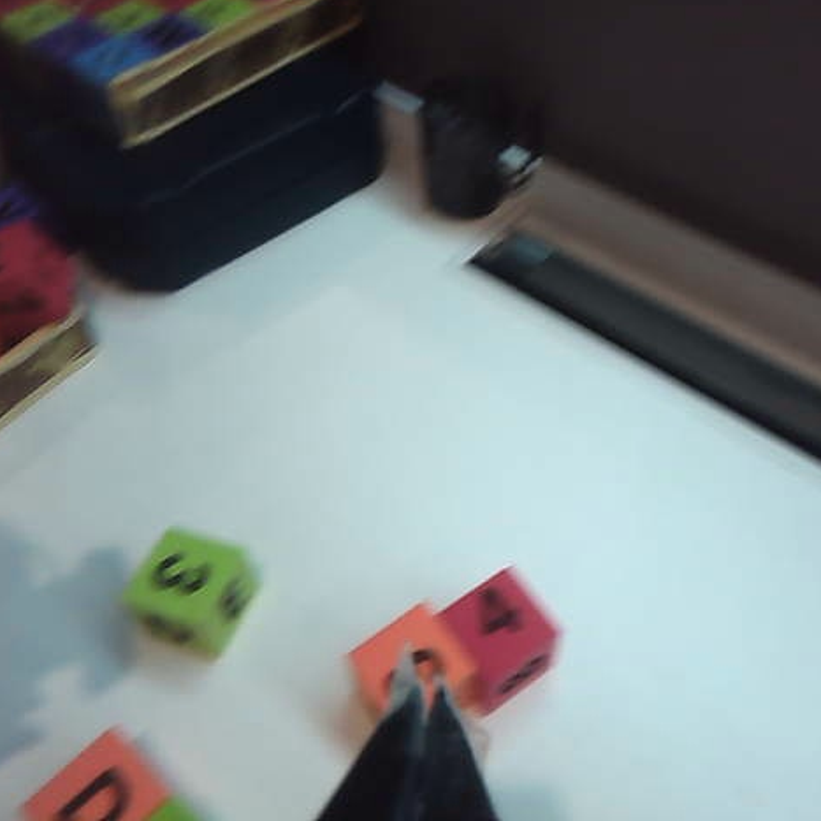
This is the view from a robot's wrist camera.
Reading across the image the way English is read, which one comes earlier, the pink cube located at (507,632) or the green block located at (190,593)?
the green block

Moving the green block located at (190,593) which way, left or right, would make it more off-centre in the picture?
left

